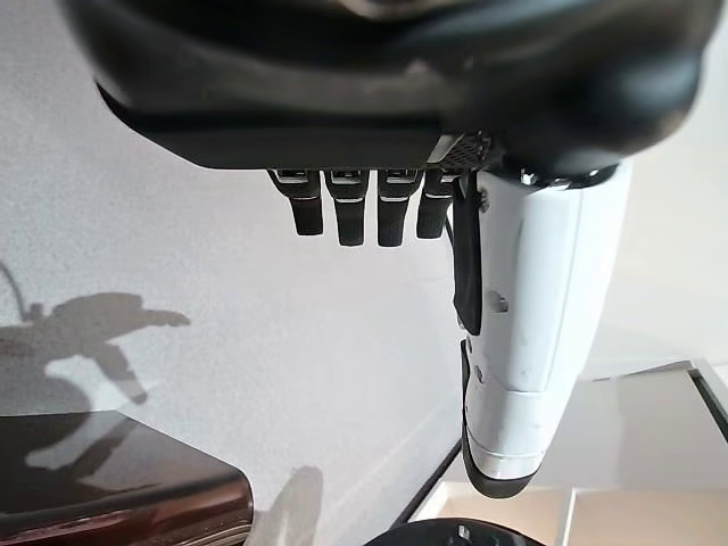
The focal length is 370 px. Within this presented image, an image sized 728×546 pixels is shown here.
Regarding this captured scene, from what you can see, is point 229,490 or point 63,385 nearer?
point 229,490

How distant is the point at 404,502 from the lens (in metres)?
0.899

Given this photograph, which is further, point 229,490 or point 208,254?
point 208,254

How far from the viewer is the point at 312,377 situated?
0.786 m

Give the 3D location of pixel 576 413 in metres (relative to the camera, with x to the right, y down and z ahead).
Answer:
(0.613, 0.444, 1.120)

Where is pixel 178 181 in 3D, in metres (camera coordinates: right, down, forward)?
(-0.344, -0.151, 0.650)

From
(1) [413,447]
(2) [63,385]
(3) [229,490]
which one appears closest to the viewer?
(3) [229,490]

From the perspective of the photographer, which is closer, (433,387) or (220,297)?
(220,297)

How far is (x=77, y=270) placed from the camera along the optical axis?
0.509m

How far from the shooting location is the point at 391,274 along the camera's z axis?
3.604 feet

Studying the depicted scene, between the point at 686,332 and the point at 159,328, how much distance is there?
1.464 meters

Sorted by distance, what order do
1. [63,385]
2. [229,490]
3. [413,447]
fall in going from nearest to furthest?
[229,490], [63,385], [413,447]

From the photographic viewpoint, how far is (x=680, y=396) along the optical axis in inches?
40.75

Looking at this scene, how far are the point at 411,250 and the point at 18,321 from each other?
0.949 metres

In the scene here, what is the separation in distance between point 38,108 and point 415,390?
3.221 ft

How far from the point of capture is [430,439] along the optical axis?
104.5cm

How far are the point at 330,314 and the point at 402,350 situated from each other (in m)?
0.283

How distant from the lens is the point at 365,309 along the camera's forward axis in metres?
0.969

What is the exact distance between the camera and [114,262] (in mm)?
546

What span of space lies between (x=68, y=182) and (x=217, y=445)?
45.4 centimetres

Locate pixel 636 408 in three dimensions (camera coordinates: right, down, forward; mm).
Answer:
(741, 400, 1041)

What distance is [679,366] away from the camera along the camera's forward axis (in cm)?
120.5

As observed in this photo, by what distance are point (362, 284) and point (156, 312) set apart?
0.511 meters
